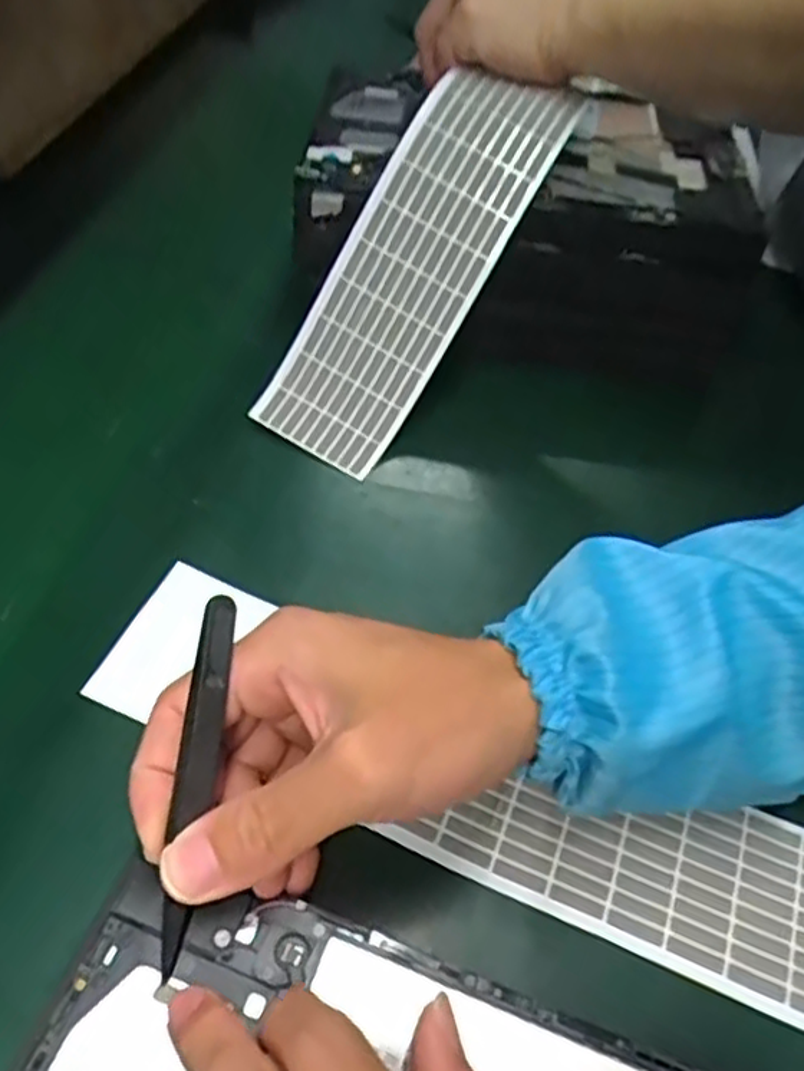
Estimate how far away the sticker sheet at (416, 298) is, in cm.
40.8
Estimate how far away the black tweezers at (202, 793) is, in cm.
24.3
